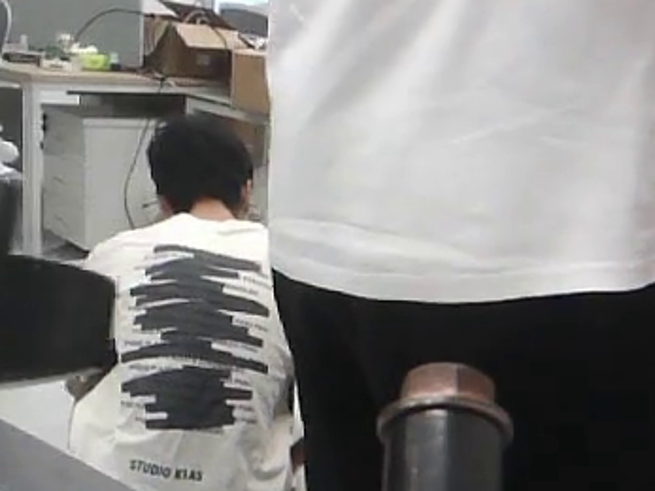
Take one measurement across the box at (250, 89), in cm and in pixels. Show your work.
Actual size ≈ 22.5 cm
Edge pixels: (250, 50), (250, 112)
Apparent size = 112 - 50 = 62 px
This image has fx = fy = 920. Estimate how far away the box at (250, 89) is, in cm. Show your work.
Depth = focal length × actual size / apparent size = 920 × 22.5 / 62 = 333.9 cm
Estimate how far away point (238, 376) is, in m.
1.567
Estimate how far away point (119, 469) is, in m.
1.535
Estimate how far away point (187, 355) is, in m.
1.531
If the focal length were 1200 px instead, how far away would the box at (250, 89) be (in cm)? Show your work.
Depth = focal length × actual size / apparent size = 1200 × 22.5 / 62 = 435.5 cm
